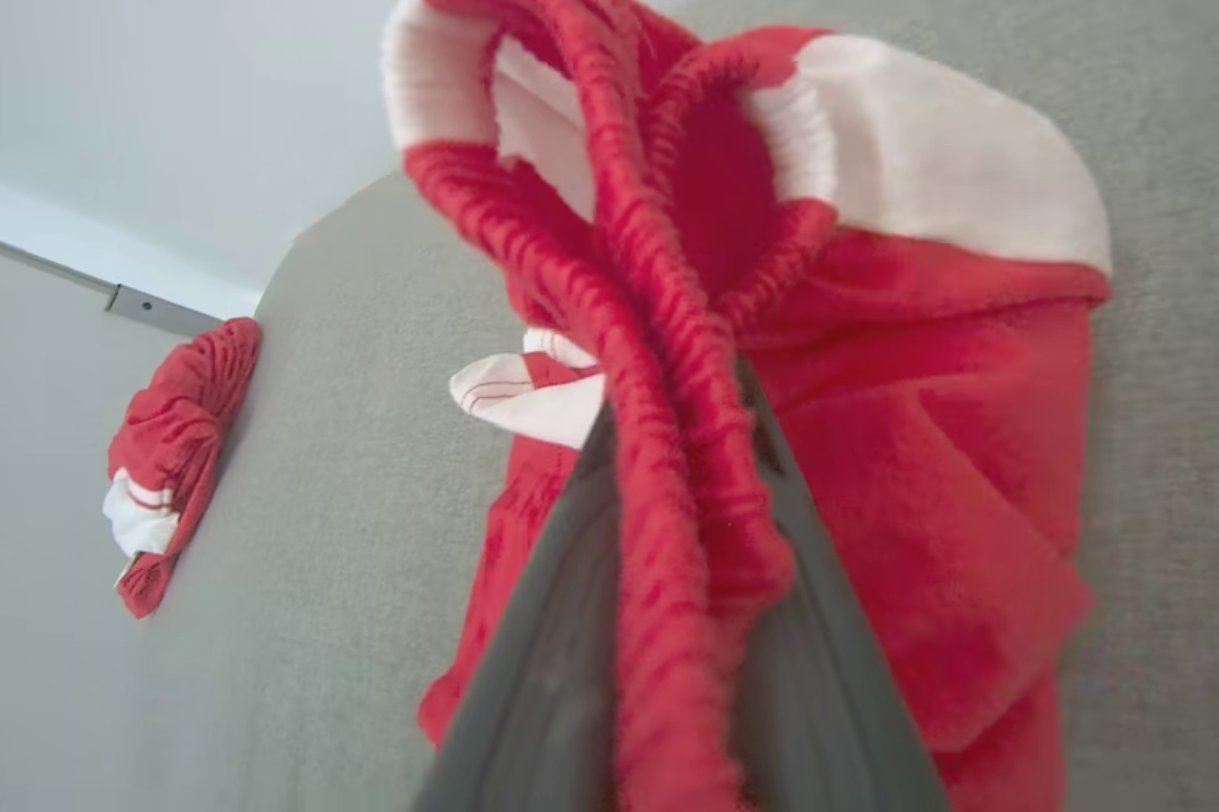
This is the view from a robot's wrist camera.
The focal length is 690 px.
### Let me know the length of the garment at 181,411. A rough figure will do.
21 centimetres

